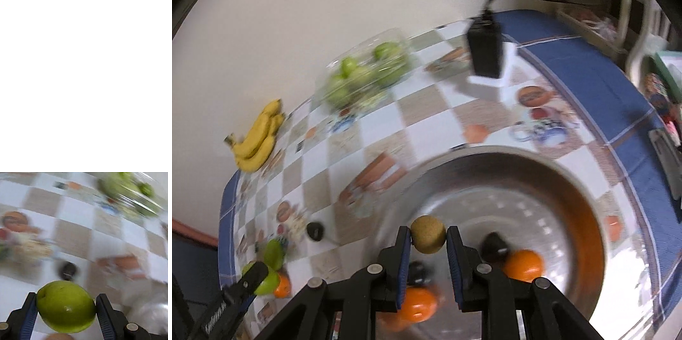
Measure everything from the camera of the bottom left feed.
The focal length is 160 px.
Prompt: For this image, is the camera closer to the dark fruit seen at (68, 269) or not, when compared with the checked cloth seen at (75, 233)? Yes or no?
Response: Yes.

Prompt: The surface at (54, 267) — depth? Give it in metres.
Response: 0.230

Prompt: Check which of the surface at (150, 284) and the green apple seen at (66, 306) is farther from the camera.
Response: surface at (150, 284)

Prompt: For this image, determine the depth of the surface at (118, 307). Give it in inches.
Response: 9.4

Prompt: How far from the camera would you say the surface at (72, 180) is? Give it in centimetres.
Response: 33.5

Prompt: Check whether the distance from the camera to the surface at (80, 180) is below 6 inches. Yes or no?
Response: No.

